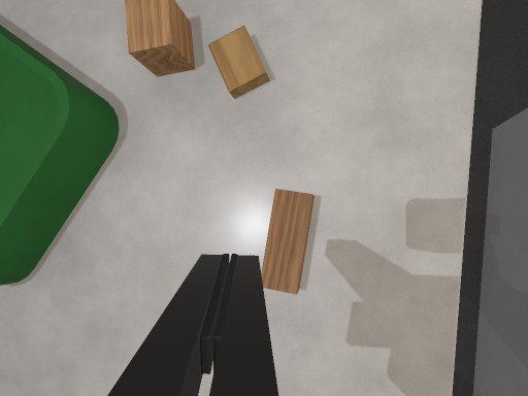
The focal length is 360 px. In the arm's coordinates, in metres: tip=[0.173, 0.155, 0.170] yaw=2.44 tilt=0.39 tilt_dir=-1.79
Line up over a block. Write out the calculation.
Block: pixel (287, 240)
Where the gripper would land: (282, 245)
Gap right in the image ≈ 0.003 m
Gap up in the image ≈ 0.004 m
Image right, in the arm's axes = (cos(yaw), sin(yaw)) = (cos(2.44), sin(2.44)) = (-0.764, 0.645)
Image up, in the arm's axes = (-sin(yaw), cos(yaw)) = (-0.645, -0.764)
Move = gap right × image right + gap up × image up = 0.003 × (-0.764, 0.645) + 0.004 × (-0.645, -0.764) = (-0.005, -0.001) m
New position = tip + move = (0.173, 0.155) + (-0.005, -0.001) = (0.168, 0.154) m
Distance to move = √((-0.005)² + (-0.001)²) = 0.005 m
Lined up before moving (within 0.02 m)? 0.005 < 0.02, so yes
